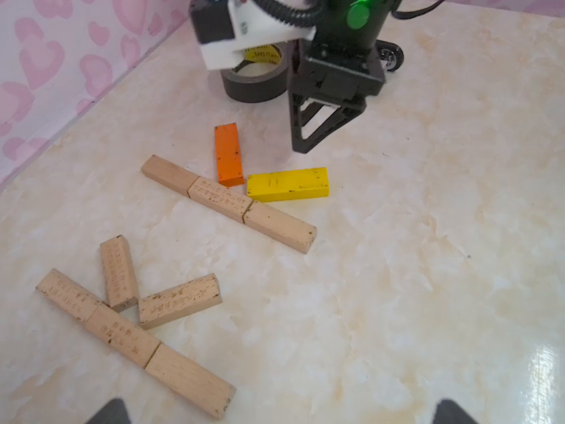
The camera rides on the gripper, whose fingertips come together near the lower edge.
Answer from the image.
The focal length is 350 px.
How much left-right adjustment before the fingers are lined up with the orange block at (226, 132)?

It comes to 6.8 cm left.

Compute the lateral displacement of the yellow block at (292, 184) from the center of the fingertips.

I'd say 1.3 cm right.

How far forward must the end effector still travel before its fingertips come level with the orange block at (226, 132)?

Roughly 37.7 cm.

What's the approach-axis offset to the yellow block at (292, 184) from the fingertips?

29.5 cm forward.

